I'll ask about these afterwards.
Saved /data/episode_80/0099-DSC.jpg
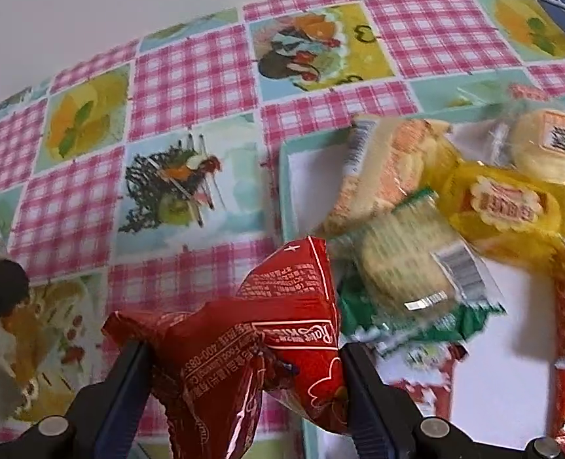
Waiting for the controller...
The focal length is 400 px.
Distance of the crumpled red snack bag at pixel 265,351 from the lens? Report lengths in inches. I'd say 3.7 inches.
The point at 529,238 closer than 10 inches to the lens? Yes.
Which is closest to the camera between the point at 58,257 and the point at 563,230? The point at 563,230, it seems.
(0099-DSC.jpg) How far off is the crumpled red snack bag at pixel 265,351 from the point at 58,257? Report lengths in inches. Approximately 10.5 inches.
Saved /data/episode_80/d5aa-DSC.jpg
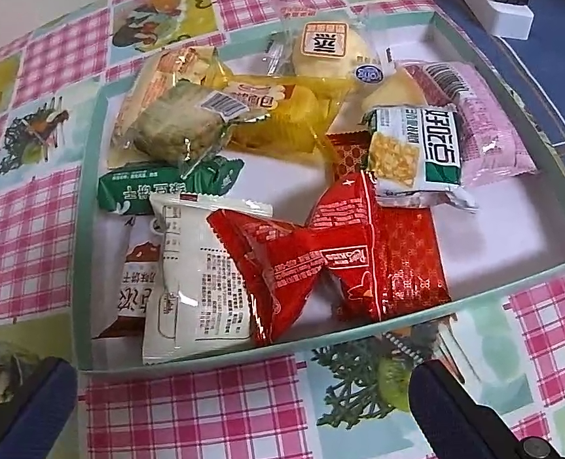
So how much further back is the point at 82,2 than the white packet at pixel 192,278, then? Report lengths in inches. The point at 82,2 sits 9.5 inches further back.
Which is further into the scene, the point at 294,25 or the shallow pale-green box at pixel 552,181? the point at 294,25
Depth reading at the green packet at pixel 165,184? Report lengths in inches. Close to 8.4 inches.
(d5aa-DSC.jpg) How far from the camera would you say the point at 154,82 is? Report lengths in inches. The camera is 9.7 inches from the point at 154,82.
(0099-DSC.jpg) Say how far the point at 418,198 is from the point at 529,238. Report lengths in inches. I'd say 2.6 inches.
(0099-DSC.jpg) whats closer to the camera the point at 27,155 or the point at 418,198 That would be the point at 418,198.
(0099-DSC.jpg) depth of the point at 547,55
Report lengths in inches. About 11.8 inches.
